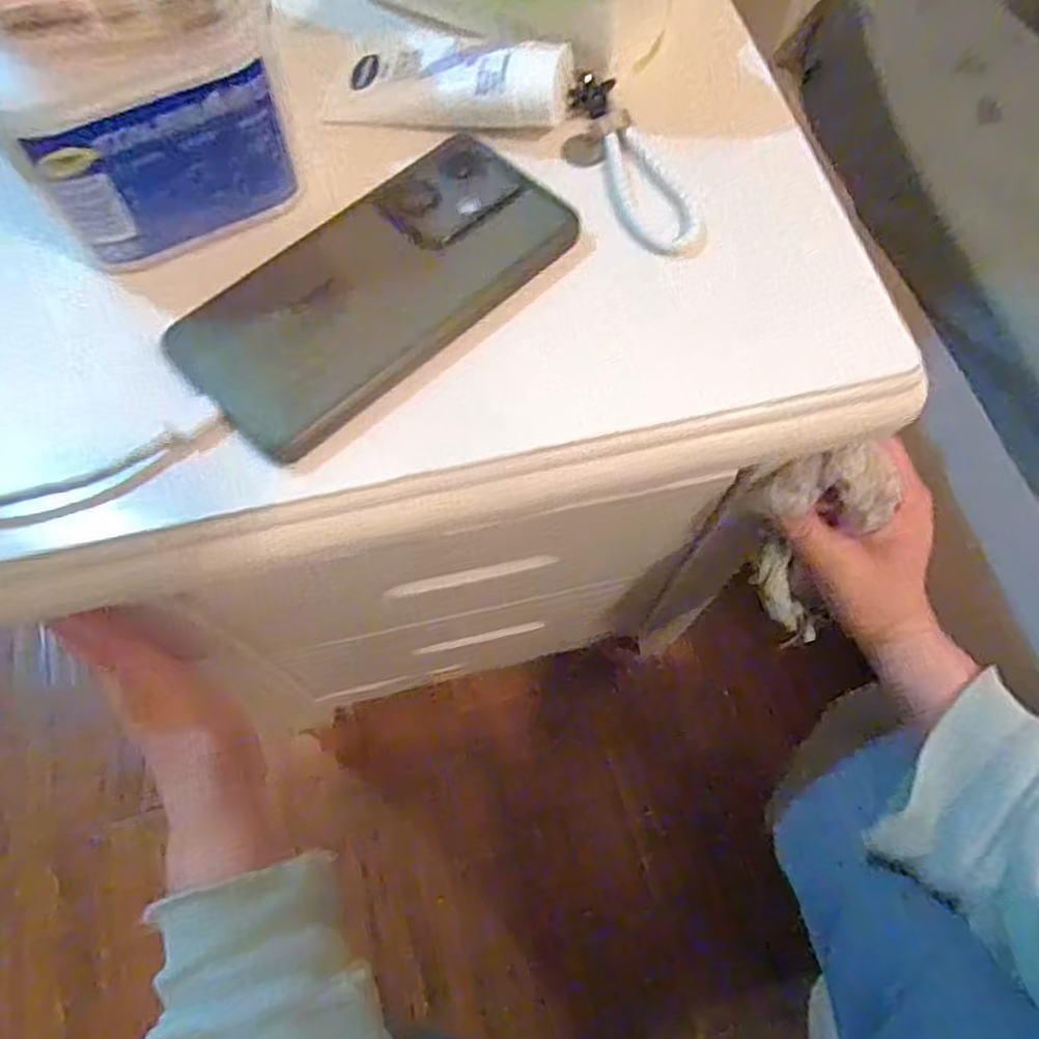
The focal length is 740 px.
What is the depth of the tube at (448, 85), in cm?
34.0
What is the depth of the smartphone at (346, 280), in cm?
29.9
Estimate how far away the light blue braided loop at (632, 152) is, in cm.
32.9
